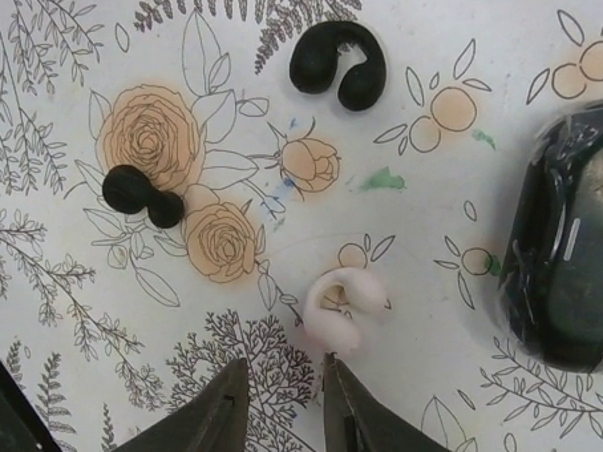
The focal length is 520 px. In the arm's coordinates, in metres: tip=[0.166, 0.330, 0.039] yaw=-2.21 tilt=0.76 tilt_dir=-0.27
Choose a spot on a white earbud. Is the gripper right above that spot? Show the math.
White earbud: pixel (332, 330)
Going straight down, the gripper lands at: (310, 348)
Gap right in the image: about 0.007 m
Gap up in the image: about 0.007 m
Image right, in the arm's axes = (cos(yaw), sin(yaw)) = (cos(-2.21), sin(-2.21)) = (-0.597, -0.803)
Image up, in the arm's axes = (-sin(yaw), cos(yaw)) = (0.803, -0.597)
Move = gap right * image right + gap up * image up = 0.007 * (-0.597, -0.803) + 0.007 * (0.803, -0.597) = (0.001, -0.010) m
New position = tip + move = (0.166, 0.330) + (0.001, -0.010) = (0.167, 0.320) m
Length of the move = sqrt(0.001^2 + (-0.010)^2) = 0.010 m
Lined up (within 0.02 m)? 0.010 < 0.02, so yes
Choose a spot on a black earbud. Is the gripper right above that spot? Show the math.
Black earbud: pixel (314, 61)
Going straight down, the gripper lands at: (310, 348)
Gap right in the image: about 0.005 m
Gap up in the image: about 0.084 m
Image right, in the arm's axes = (cos(yaw), sin(yaw)) = (cos(-2.21), sin(-2.21)) = (-0.597, -0.803)
Image up, in the arm's axes = (-sin(yaw), cos(yaw)) = (0.803, -0.597)
Move = gap right * image right + gap up * image up = 0.005 * (-0.597, -0.803) + 0.084 * (0.803, -0.597) = (0.064, -0.054) m
New position = tip + move = (0.166, 0.330) + (0.064, -0.054) = (0.230, 0.276) m
Length of the move = sqrt(0.064^2 + (-0.054)^2) = 0.084 m
Lined up (within 0.02 m)? 0.084 >= 0.02, so no
